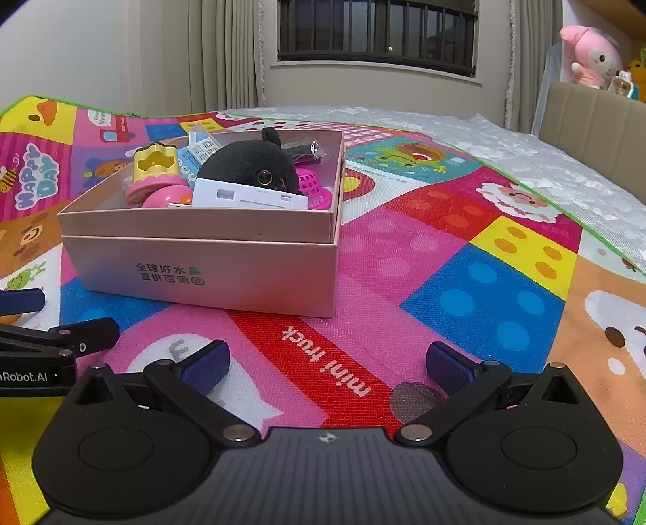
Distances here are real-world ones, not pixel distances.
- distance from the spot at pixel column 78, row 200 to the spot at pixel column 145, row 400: 0.18 m
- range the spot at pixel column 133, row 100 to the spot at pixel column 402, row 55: 1.72 m
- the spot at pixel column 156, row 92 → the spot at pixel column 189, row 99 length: 0.54 m
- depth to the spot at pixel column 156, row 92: 1.23 m
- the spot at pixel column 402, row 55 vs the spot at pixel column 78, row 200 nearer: the spot at pixel column 78, row 200
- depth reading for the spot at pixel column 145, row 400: 0.07 m
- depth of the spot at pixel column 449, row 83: 1.66 m
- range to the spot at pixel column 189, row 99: 1.70 m
